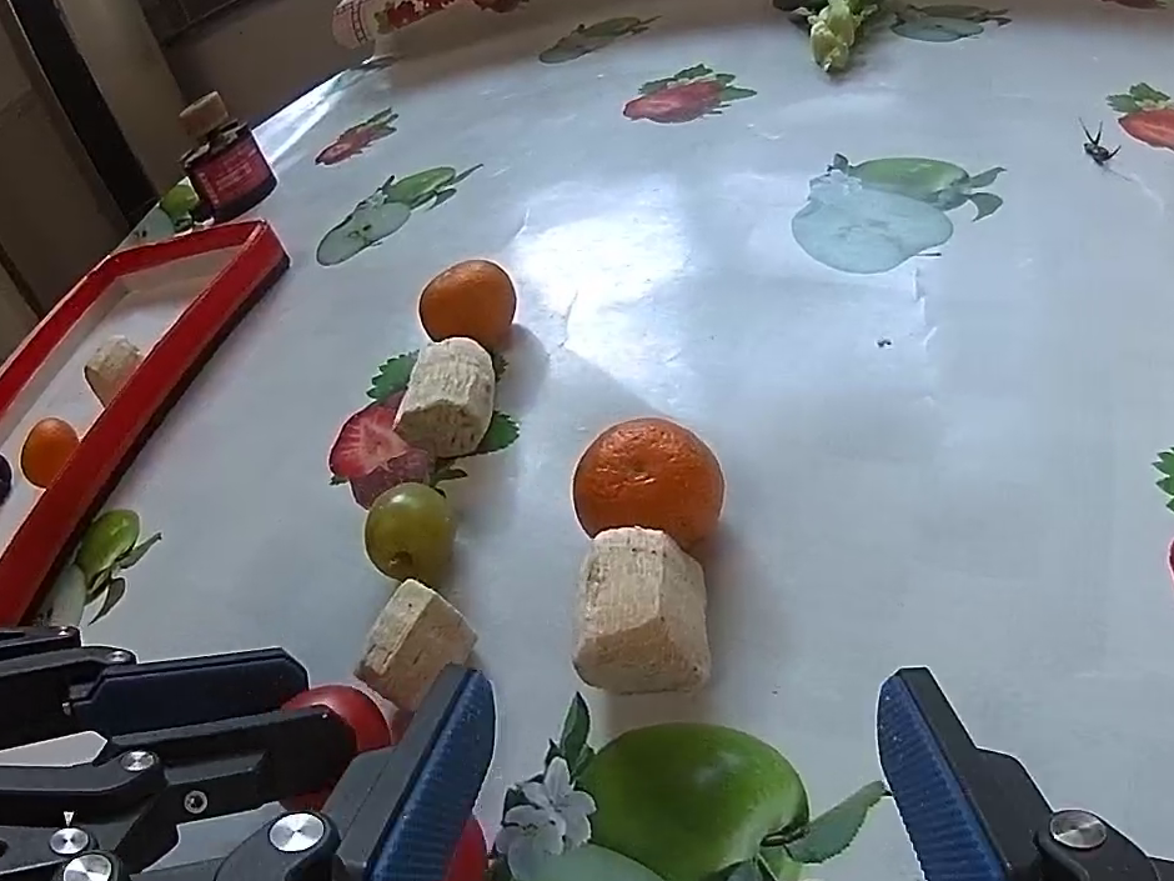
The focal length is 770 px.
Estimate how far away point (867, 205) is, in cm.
28.1
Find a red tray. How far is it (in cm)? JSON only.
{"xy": [40, 525], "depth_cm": 23.8}
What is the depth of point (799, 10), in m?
0.436
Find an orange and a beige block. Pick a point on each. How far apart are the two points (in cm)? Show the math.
Orange: pixel (645, 474), depth ≈ 17.7 cm
Beige block: pixel (645, 637), depth ≈ 15.4 cm
Difference in the image plane ≈ 3.3 cm
Depth difference = 17.7 - 15.4 = 2.3 cm
Straight-line distance = sqrt(difference in the image plane^2 + depth difference^2) = sqrt(3.3^2 + 2.3^2) = 4.0 cm
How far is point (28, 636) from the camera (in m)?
0.142
